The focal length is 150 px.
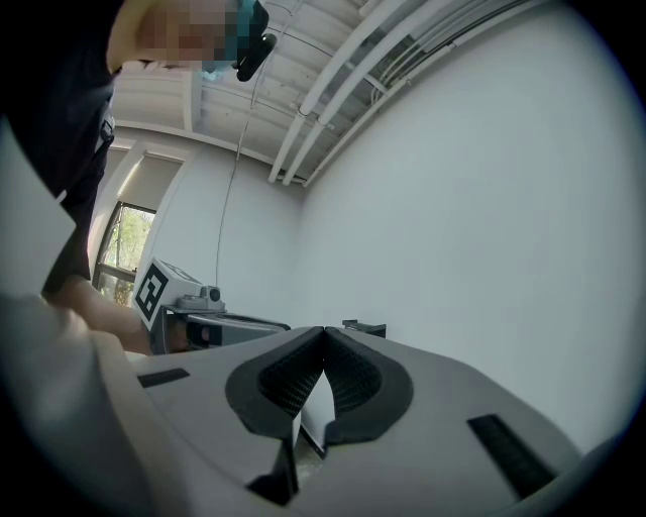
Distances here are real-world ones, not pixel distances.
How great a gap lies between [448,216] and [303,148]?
141.3cm

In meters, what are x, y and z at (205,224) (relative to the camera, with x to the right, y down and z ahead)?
(-1.188, -0.276, 1.279)

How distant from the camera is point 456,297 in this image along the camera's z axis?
15.59 inches

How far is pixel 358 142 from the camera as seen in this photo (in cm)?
113.6

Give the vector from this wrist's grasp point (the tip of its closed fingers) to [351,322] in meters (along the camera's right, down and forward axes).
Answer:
(0.126, 0.257, 0.527)

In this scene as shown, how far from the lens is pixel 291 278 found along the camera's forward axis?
1614mm

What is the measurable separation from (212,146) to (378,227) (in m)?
2.20

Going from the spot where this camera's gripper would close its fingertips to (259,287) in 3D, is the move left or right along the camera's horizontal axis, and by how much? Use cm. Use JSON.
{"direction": "left", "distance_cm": 63.7}

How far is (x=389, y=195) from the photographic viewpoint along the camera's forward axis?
29.79 inches

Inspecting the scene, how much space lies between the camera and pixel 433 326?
0.43m

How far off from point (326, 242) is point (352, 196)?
40.2 centimetres

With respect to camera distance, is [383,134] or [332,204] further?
[332,204]

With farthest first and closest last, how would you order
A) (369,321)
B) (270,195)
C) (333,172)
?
(270,195)
(333,172)
(369,321)

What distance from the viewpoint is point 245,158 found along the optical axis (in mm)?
1672

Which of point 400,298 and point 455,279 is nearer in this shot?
point 455,279

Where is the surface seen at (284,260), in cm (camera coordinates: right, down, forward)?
(-44.4, 8.2, 162.6)

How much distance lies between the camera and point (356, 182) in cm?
103.6

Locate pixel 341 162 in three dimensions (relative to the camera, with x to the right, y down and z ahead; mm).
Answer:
(158, -851, 1310)

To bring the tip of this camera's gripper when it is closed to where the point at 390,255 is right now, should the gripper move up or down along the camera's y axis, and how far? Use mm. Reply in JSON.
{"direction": "up", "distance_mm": 37}

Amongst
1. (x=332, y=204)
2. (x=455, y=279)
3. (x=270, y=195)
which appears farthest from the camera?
(x=270, y=195)

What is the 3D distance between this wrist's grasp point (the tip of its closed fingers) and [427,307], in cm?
54.8

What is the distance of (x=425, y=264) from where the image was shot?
52.3 centimetres

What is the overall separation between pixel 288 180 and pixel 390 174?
4.455 feet

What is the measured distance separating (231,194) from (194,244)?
0.68 m

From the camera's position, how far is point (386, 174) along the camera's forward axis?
2.648 ft

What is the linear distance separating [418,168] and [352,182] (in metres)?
0.54

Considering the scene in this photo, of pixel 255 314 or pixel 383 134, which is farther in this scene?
pixel 255 314
